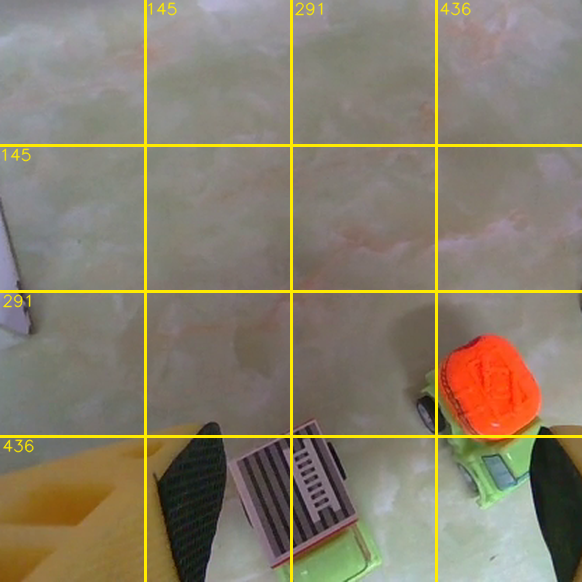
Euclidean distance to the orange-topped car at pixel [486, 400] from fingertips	7.4 centimeters.
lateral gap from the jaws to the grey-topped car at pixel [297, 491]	2.2 centimeters to the left.
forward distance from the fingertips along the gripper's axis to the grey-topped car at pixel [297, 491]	2.6 centimeters.
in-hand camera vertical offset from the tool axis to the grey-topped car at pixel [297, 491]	5.6 centimeters down.
